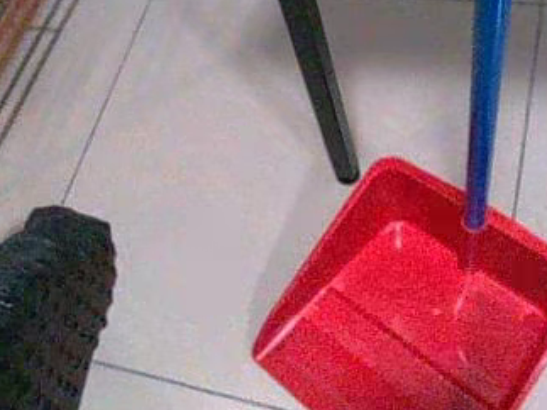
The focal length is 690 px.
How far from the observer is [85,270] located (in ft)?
0.303

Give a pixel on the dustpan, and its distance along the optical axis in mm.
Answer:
[414, 315], 708 mm

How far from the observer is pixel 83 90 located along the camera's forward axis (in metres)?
0.947

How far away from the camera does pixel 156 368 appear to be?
759 mm

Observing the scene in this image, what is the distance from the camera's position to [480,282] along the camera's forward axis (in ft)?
2.306

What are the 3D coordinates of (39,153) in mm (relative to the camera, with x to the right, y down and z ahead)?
(-315, -70, 923)

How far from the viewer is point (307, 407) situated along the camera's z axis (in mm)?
699

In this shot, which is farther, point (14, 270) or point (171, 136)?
point (171, 136)

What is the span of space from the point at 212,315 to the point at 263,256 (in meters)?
0.086

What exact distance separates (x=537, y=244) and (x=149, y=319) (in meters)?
0.429

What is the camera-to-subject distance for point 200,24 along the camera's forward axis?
94.0cm

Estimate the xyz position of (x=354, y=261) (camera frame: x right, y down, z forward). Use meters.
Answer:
(0.089, 0.061, 0.749)

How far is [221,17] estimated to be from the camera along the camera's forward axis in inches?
36.75

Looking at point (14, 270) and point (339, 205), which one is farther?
point (339, 205)

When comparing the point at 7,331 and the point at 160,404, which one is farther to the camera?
the point at 160,404

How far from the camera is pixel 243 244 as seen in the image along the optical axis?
78.8 cm

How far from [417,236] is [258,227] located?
182 mm

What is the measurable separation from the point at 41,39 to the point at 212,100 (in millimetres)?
315
